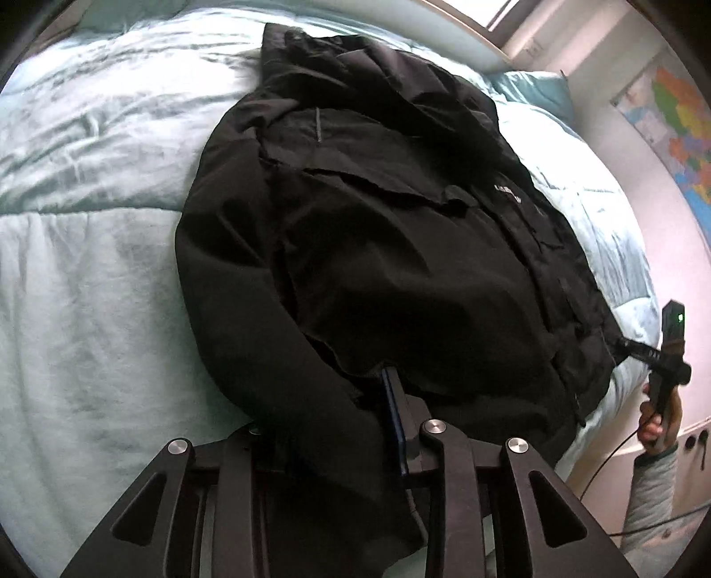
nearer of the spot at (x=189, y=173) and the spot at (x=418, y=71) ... the spot at (x=189, y=173)
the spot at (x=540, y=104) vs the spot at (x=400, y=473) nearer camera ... the spot at (x=400, y=473)
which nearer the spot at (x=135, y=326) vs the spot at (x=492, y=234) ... the spot at (x=135, y=326)
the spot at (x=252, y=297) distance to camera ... 87 millimetres
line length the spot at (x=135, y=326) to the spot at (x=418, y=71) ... 368 millimetres
